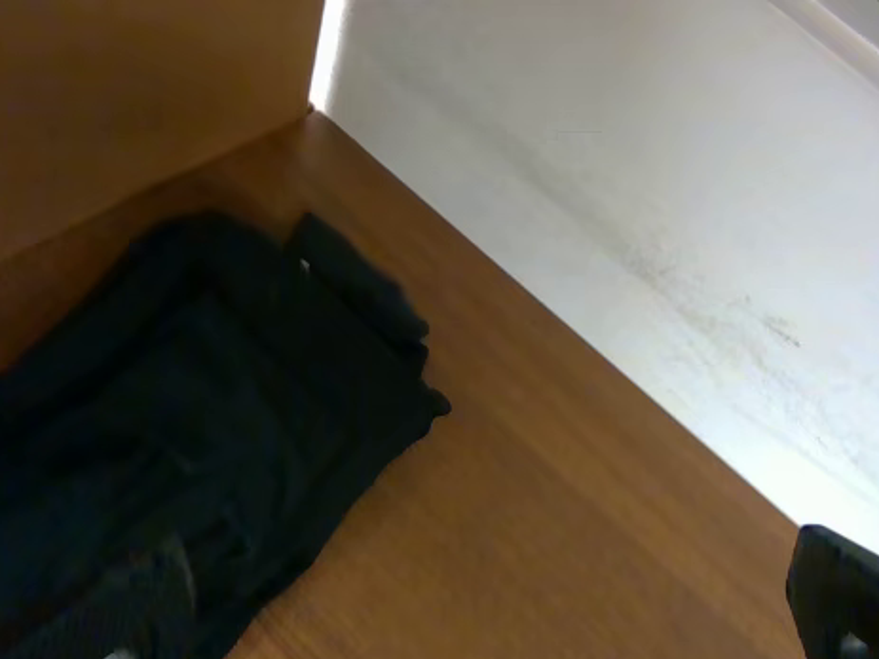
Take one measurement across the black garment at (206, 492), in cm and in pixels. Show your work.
True span ≈ 23.3 cm
Edge pixels: (43, 339), (295, 576)
Span in the image = √((295 − 43)² + (576 − 339)²) = 346 px
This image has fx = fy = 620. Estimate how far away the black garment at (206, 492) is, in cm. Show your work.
Depth = focal length × true span / span in the image = 620 × 23.3 / 346 = 41.8 cm
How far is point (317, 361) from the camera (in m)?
0.472
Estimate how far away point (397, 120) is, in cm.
65.3
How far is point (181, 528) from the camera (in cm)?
38.4
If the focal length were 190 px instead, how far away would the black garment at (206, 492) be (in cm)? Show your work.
Depth = focal length × true span / span in the image = 190 × 23.3 / 346 = 12.8 cm
